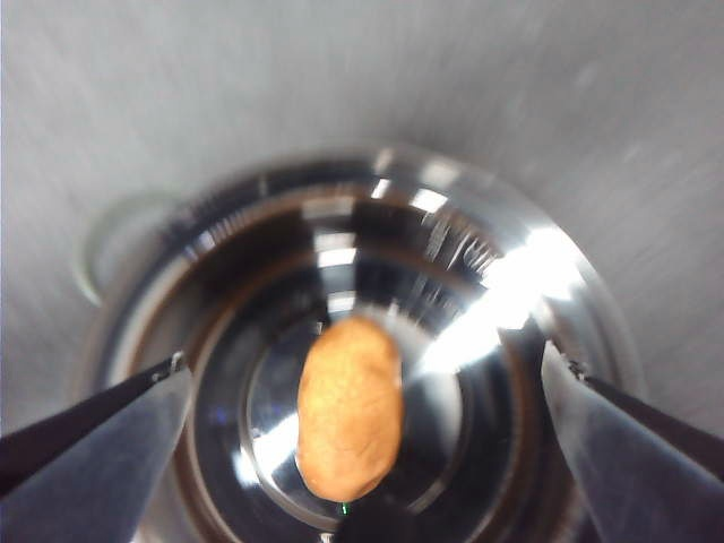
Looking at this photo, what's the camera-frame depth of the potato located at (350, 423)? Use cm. 23.6 cm
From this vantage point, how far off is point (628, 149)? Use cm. 42.3 cm
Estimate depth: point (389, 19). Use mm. 467 mm
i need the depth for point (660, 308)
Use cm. 37.8 cm
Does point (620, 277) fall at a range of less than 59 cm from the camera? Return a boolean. true
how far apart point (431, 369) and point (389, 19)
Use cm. 32.4 cm
